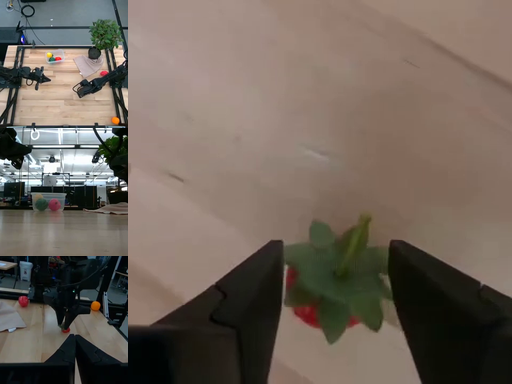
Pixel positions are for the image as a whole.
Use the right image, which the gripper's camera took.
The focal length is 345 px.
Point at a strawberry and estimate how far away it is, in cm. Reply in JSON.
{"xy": [335, 280], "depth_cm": 11.4}
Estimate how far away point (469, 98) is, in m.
0.12
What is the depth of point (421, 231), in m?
0.13
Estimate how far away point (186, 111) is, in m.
0.14
